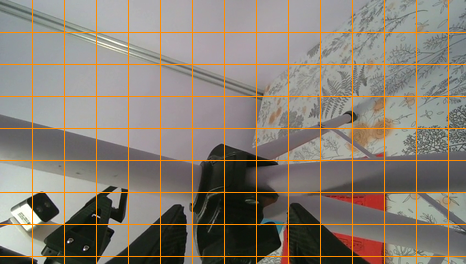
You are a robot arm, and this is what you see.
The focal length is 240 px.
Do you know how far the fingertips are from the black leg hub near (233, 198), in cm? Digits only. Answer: 0.8
